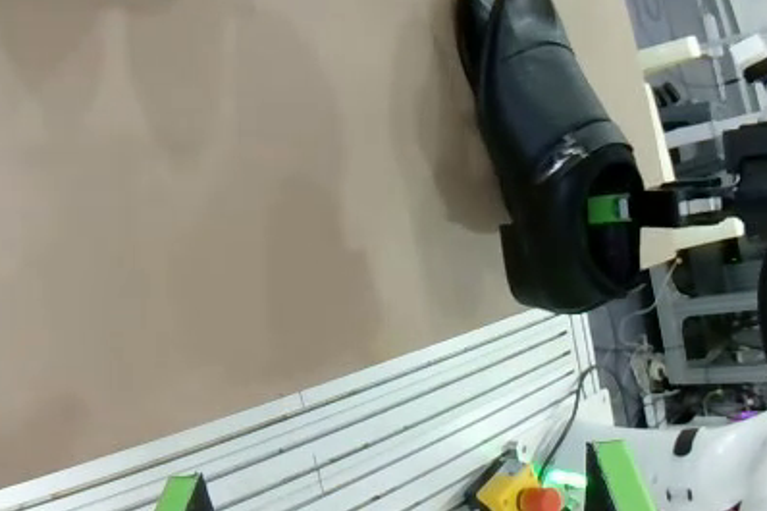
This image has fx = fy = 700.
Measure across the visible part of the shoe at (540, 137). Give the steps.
Physical span ≈ 9.7 cm
Edge pixels: (488, 149), (612, 122)
Apparent span = √((612 - 488)² + (149 - 122)²) = 127 px
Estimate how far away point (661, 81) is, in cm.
301.4
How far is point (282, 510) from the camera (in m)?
0.660
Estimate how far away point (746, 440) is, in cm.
76.1
